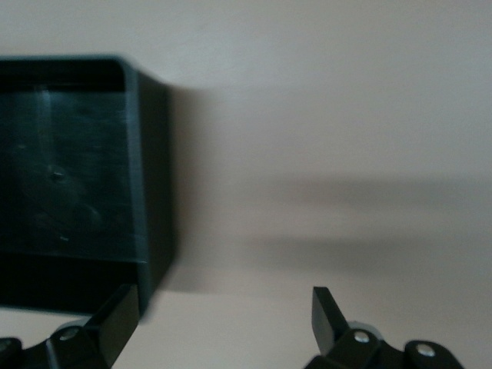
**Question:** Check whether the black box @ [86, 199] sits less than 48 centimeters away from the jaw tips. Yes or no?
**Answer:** yes

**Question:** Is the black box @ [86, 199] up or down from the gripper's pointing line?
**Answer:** up

